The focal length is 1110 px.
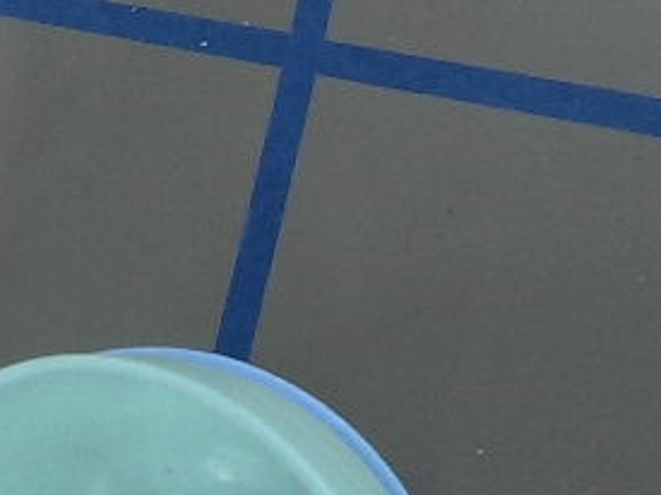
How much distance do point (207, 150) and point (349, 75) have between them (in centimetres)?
4.4

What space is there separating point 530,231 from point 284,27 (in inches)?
3.44

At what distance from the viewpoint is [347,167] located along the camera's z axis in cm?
29.9

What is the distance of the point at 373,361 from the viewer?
11.62 inches

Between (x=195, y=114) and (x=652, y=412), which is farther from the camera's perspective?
(x=195, y=114)

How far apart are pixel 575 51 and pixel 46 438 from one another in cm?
16.5

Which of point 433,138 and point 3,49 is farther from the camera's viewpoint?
point 3,49

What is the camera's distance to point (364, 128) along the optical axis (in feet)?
0.981

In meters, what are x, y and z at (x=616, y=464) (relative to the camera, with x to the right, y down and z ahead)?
(0.071, 0.053, 0.283)

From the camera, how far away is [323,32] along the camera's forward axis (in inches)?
11.93

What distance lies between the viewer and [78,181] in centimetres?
31.3

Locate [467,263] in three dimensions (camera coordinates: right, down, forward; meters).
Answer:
(0.036, 0.004, 0.292)

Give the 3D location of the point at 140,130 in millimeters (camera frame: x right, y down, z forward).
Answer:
(-54, -33, 311)

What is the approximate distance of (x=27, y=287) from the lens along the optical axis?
1.029 feet

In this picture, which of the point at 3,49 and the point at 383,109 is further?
the point at 3,49

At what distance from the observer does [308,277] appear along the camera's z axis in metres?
0.299

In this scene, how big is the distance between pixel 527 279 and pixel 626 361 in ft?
0.102

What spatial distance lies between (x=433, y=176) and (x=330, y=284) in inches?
1.57

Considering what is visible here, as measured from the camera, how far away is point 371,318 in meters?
0.296

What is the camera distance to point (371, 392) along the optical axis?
0.966ft

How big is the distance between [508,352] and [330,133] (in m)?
0.074
